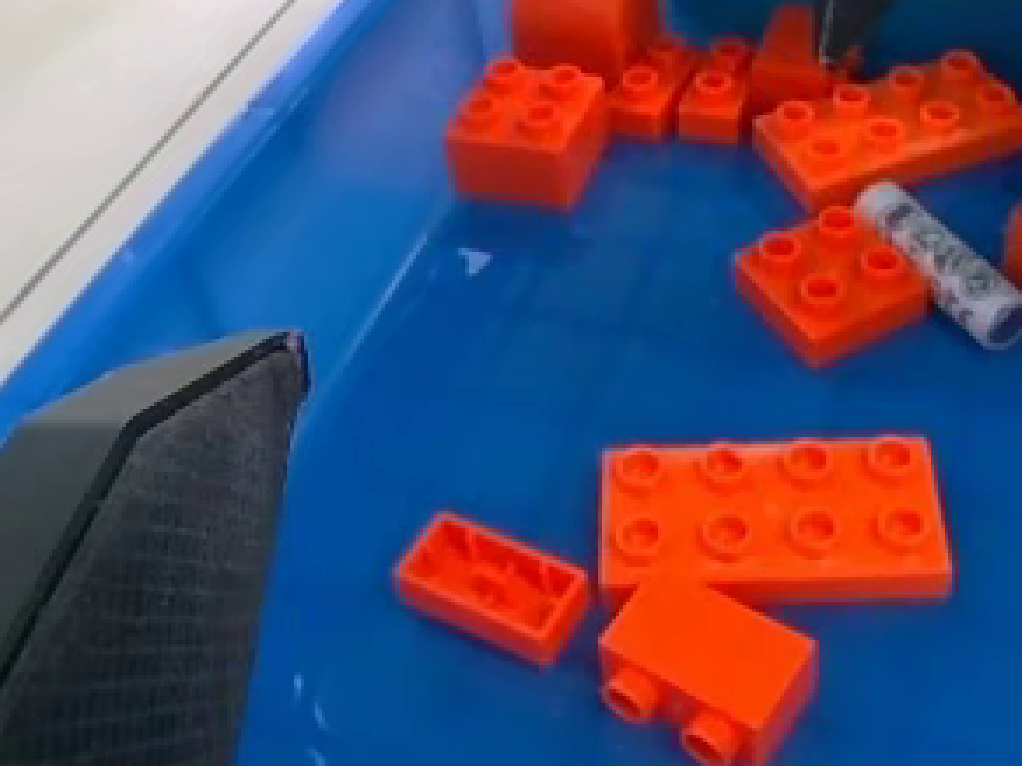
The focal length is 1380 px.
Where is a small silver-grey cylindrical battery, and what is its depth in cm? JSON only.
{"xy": [974, 288], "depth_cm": 27.9}
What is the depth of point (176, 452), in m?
0.077
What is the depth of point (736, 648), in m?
0.219
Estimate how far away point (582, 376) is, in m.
0.285
